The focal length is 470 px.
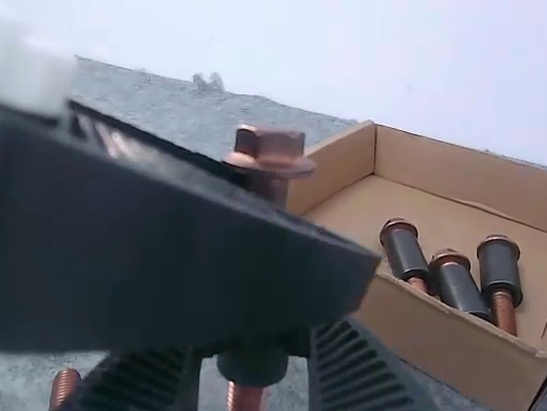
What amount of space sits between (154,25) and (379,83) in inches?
10.38

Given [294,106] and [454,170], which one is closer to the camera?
[454,170]

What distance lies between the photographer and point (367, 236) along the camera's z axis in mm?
272

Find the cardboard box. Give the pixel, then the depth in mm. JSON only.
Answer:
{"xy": [443, 347], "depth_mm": 178}

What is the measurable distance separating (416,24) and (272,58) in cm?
14.3

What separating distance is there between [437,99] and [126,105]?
288mm

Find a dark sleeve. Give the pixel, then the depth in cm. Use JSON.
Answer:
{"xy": [253, 363], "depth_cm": 10.7}

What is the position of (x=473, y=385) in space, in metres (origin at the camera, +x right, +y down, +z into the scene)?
(0.075, 0.067, 0.178)

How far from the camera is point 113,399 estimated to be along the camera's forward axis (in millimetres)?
80

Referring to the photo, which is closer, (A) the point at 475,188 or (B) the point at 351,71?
(A) the point at 475,188

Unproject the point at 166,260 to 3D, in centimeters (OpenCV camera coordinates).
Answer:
(-1.4, 0.7, 6.3)

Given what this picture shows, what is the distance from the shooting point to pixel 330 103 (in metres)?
0.456

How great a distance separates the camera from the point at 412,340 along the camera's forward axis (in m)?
0.187

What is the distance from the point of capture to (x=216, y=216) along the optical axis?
0.066m

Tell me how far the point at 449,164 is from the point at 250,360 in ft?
0.793

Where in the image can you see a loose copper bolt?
(65, 385)

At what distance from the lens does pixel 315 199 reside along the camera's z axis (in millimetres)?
292

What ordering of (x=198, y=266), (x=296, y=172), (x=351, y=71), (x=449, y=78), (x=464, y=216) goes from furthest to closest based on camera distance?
1. (x=351, y=71)
2. (x=449, y=78)
3. (x=464, y=216)
4. (x=296, y=172)
5. (x=198, y=266)

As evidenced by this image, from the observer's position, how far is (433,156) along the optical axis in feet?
1.022

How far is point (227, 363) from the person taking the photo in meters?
0.109
